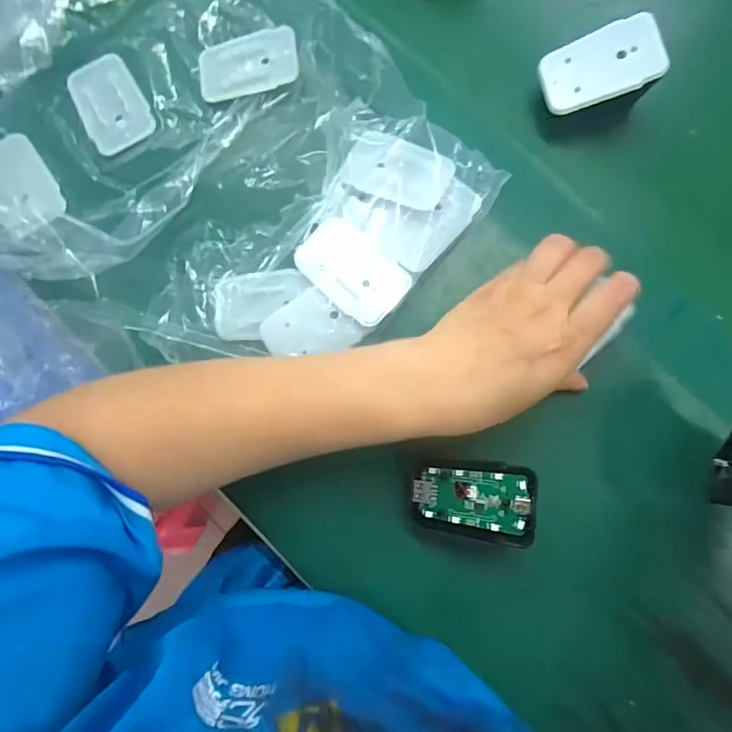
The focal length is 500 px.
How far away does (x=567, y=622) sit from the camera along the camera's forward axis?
305 mm

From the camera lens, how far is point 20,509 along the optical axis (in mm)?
187

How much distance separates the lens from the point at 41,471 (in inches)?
8.05

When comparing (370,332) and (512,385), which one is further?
(370,332)

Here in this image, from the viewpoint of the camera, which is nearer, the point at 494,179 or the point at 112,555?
the point at 112,555

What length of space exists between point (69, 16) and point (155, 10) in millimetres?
56

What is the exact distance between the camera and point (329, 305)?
317 mm

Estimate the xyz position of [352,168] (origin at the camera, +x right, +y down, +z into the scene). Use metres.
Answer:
(-0.009, -0.130, 0.328)

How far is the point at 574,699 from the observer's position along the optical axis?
0.294m

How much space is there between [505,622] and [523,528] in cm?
7.7

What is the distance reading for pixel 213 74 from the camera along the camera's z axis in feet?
1.135

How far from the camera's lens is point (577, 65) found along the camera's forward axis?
31.6 cm

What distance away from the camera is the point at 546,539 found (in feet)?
1.043

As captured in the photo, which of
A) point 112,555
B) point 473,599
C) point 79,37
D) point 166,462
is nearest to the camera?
point 112,555

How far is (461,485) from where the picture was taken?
11.35 inches

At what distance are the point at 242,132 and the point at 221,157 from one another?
23mm

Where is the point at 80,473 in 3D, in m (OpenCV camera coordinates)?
(-0.122, 0.046, 0.214)

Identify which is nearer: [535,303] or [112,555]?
[112,555]

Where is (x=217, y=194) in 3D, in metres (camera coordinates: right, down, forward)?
(-0.098, -0.113, 0.330)

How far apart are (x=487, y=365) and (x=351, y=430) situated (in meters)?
0.075

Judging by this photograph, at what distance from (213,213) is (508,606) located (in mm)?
316

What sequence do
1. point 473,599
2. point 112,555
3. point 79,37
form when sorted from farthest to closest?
point 79,37
point 473,599
point 112,555

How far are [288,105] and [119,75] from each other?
125 millimetres
